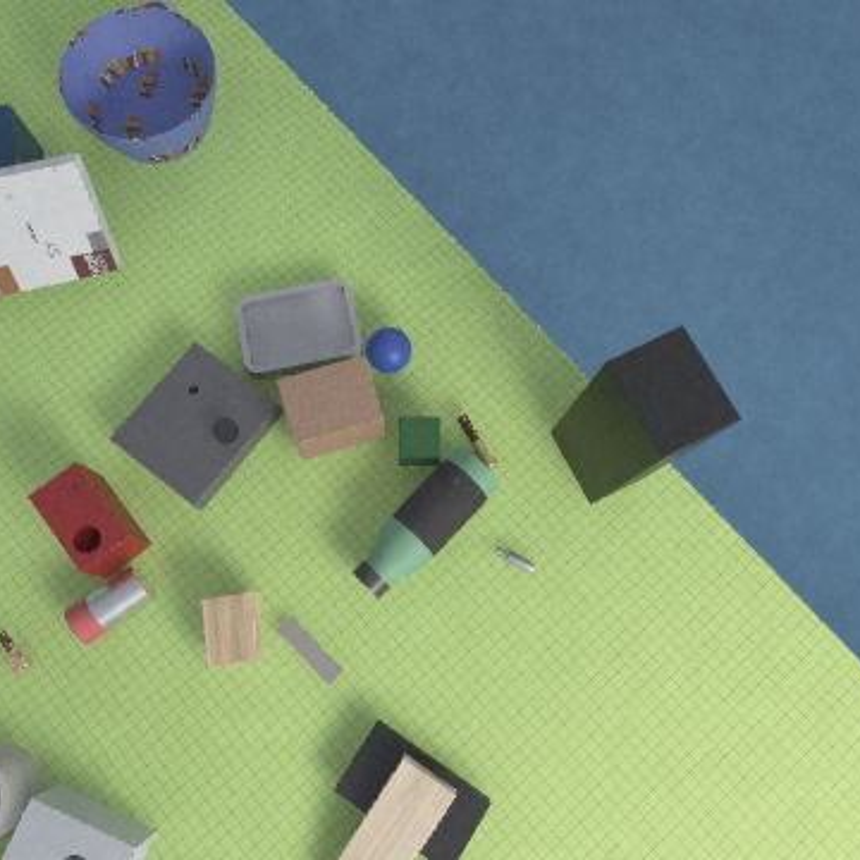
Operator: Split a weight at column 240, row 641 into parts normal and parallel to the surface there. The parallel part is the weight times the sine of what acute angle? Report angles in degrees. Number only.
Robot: 0
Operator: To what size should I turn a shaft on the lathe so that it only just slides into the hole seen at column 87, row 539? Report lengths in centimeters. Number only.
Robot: 2.1
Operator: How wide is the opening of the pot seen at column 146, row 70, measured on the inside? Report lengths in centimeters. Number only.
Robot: 13.7
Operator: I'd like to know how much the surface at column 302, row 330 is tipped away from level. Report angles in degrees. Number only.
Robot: 0
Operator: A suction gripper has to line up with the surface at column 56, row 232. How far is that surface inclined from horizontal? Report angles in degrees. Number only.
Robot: 52
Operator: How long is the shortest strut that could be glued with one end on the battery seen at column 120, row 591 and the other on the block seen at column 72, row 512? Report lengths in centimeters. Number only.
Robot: 0.7
